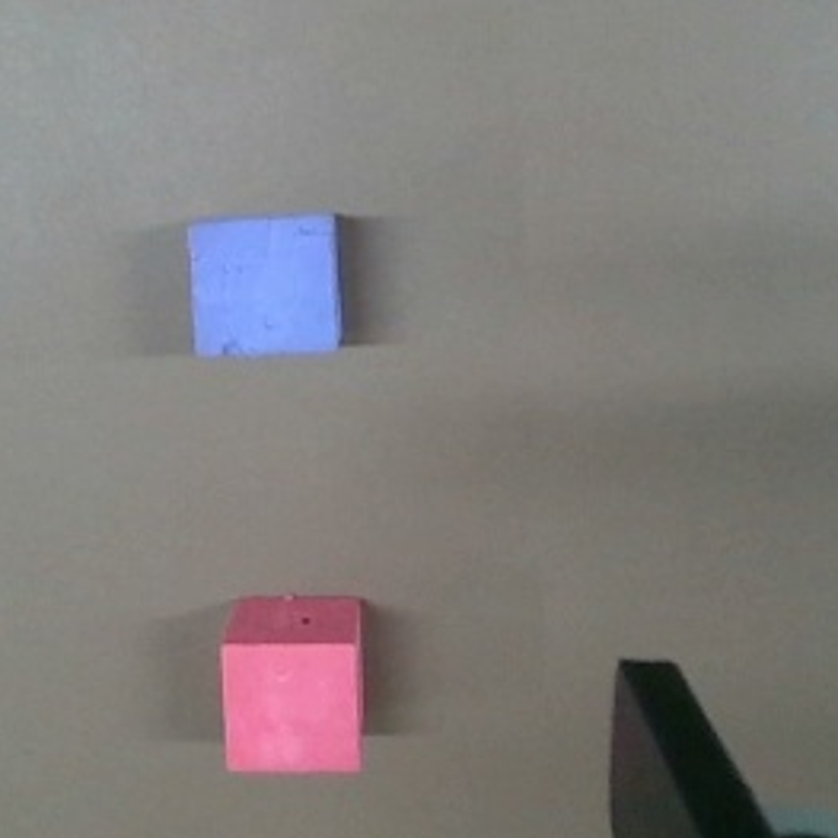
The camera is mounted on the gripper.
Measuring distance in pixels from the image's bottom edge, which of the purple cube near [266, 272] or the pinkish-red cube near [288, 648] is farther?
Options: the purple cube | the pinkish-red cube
the purple cube
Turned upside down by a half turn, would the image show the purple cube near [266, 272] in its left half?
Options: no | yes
no
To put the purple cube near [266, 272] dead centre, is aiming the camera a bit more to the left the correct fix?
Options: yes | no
yes
